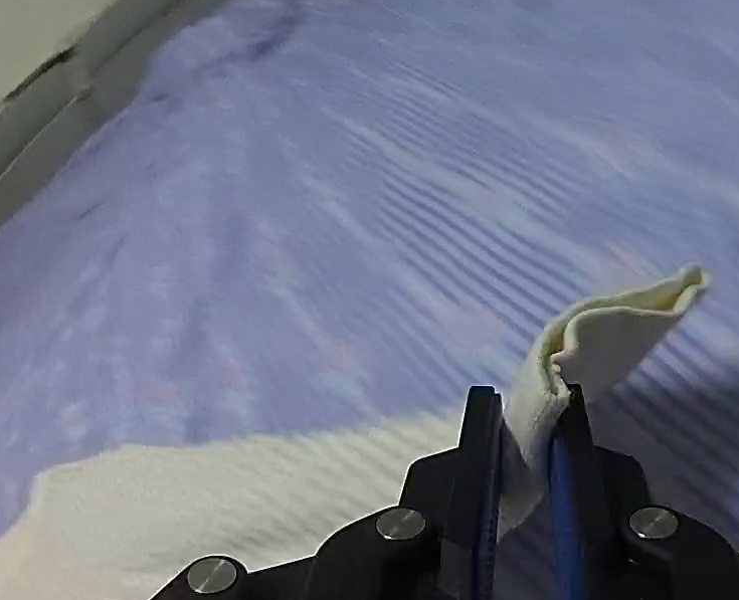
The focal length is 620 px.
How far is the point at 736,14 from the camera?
25.8cm

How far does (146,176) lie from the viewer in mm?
883

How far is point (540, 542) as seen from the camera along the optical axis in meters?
0.16

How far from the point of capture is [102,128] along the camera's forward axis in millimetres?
1548

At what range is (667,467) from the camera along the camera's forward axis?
5.88 inches

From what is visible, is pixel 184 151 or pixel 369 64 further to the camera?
pixel 184 151

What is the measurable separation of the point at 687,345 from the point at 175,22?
1763 millimetres

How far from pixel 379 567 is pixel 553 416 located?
0.05 meters

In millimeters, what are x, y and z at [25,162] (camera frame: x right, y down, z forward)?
(-1075, -373, 1654)

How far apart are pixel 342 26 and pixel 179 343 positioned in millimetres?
650

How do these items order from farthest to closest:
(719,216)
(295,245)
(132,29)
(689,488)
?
(132,29) → (295,245) → (719,216) → (689,488)

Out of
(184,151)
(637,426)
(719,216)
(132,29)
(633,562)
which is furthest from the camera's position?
(132,29)

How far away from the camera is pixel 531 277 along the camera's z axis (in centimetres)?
23.1

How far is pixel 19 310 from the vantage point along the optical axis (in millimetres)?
873

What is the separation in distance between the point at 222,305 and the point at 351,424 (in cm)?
17.0

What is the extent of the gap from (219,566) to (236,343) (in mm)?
265

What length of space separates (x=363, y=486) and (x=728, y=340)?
0.13 m

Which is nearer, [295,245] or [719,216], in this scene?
[719,216]

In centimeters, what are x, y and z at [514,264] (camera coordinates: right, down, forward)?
(5.7, -1.4, 24.1)

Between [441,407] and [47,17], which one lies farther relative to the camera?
[47,17]

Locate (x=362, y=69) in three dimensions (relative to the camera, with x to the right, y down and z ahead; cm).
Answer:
(-1.3, -22.4, 58.3)

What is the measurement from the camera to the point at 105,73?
1.64 m

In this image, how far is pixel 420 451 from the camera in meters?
0.20
